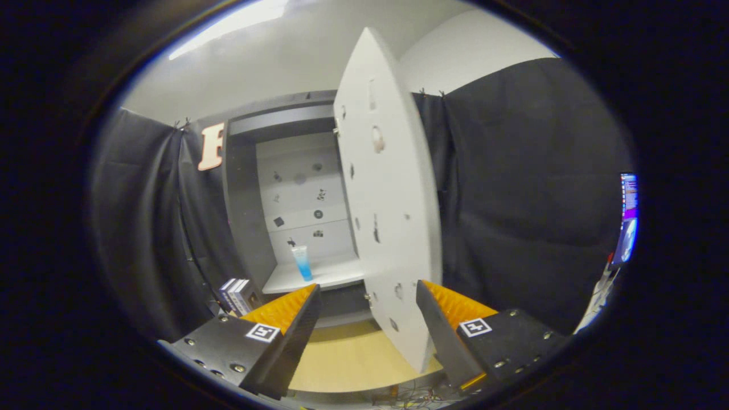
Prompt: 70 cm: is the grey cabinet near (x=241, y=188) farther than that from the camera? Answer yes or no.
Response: No.

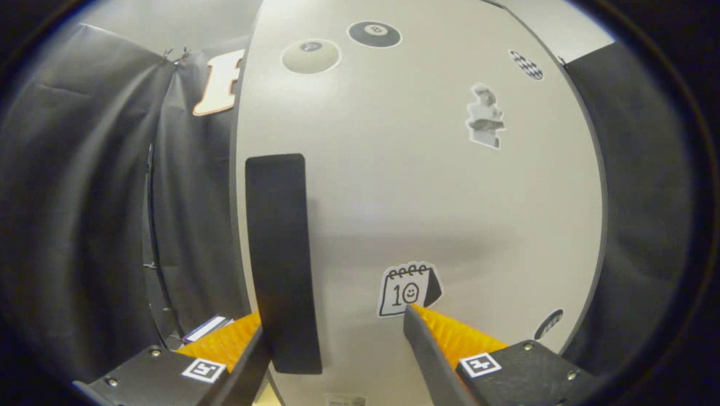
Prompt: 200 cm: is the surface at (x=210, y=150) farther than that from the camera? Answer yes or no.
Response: No.

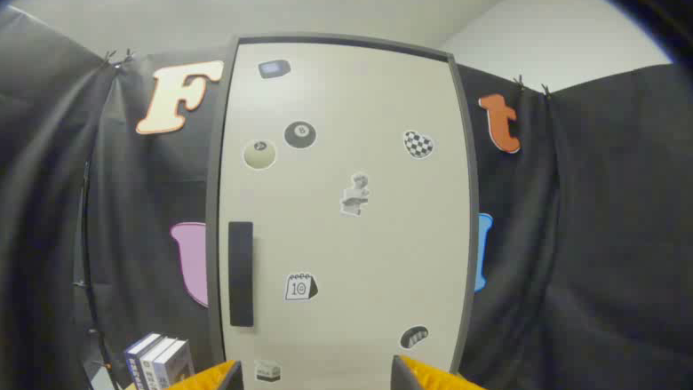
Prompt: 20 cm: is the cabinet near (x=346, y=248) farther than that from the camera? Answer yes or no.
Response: Yes.

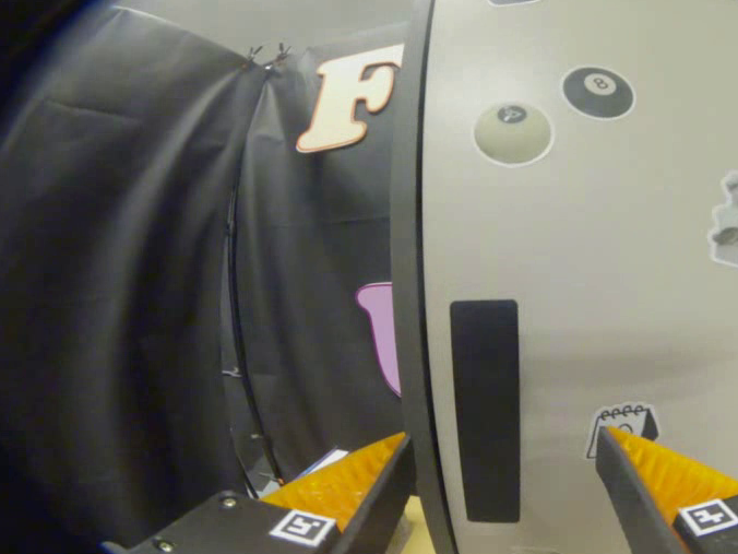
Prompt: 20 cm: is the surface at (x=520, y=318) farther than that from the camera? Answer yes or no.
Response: No.

